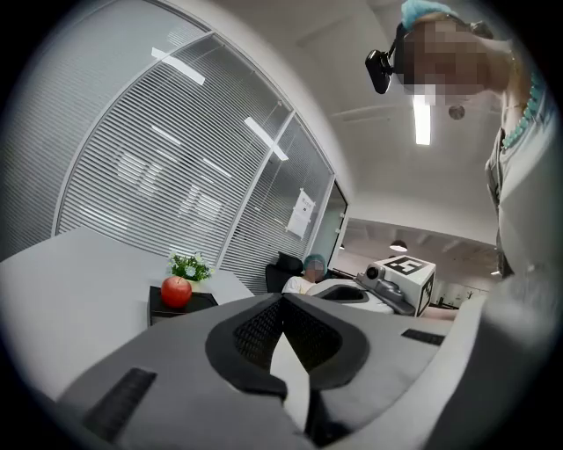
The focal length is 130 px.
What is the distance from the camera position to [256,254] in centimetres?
114.8

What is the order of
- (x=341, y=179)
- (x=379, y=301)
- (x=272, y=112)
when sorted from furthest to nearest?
(x=341, y=179), (x=272, y=112), (x=379, y=301)

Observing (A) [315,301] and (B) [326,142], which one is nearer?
(A) [315,301]

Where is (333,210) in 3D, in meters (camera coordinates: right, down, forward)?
(0.896, -0.267, 2.235)

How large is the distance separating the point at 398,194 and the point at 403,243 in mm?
1585

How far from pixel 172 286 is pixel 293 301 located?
12.80 inches

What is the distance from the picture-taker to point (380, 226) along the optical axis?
90.76 inches

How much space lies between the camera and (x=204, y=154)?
0.733 metres

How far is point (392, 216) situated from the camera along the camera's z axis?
6.875ft

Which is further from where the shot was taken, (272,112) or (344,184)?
(344,184)

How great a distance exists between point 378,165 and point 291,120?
2.605m

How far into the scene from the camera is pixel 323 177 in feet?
5.802

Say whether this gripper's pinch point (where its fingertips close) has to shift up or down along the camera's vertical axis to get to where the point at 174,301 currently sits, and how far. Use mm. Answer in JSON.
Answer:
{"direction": "down", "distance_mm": 132}

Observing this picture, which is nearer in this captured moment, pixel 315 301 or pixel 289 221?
pixel 315 301

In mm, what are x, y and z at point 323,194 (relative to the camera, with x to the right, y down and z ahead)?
(580, -445, 1830)

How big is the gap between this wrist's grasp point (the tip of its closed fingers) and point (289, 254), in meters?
1.401

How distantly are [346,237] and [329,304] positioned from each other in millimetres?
4717

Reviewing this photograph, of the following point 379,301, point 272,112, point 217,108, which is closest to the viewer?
point 379,301

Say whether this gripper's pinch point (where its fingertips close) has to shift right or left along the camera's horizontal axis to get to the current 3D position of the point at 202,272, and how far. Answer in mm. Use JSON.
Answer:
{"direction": "left", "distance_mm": 313}

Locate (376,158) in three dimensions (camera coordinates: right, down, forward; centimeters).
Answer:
(213.0, -153.7, 248.0)

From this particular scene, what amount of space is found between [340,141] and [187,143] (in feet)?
7.550

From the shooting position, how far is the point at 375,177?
258.9 cm

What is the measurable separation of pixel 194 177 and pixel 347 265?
5185 millimetres

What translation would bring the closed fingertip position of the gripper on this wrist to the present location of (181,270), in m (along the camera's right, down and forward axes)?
(-0.367, 0.106, 0.282)

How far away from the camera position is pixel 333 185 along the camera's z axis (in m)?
2.066

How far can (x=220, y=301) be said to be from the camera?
50.1 cm

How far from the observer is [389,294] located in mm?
118
